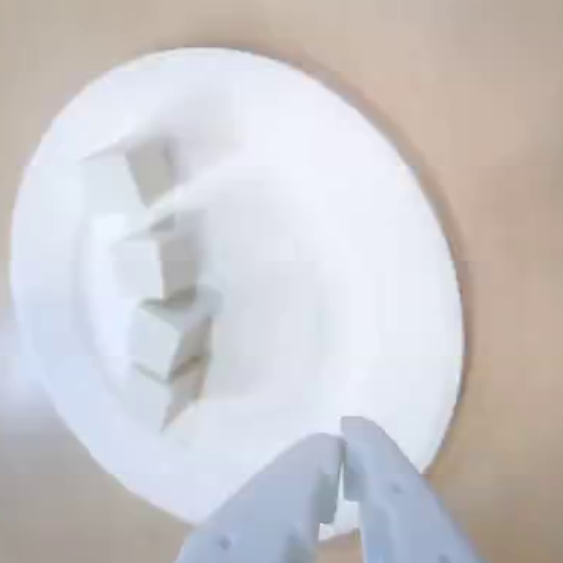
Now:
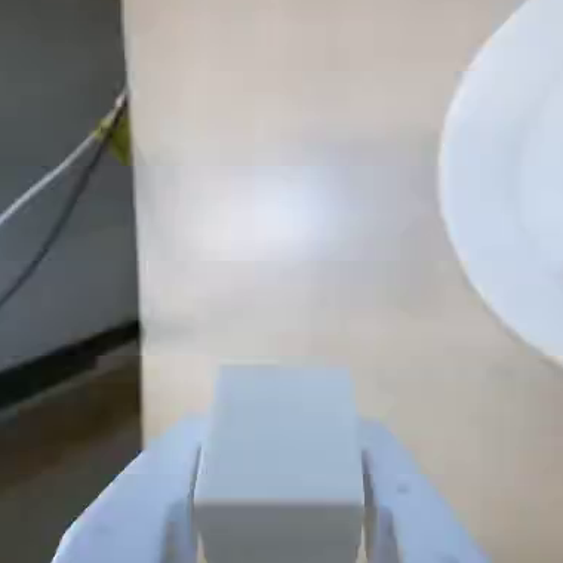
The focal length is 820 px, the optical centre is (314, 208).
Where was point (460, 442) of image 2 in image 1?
out of view
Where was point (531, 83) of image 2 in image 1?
[8, 346]
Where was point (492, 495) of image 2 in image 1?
out of view
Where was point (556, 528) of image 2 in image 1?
out of view
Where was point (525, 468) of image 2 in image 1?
out of view
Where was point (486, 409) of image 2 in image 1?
out of view
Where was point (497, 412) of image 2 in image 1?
out of view
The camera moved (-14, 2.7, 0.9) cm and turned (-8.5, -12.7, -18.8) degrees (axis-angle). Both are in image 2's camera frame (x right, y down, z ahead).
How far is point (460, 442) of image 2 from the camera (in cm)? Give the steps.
Match in image 1: out of view, so can't triangulate
Depth ≈ 36.1 cm
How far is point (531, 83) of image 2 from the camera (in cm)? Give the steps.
Match in image 1: (8, 346)
Lens distortion: too large to triangulate
Depth ≈ 30.4 cm
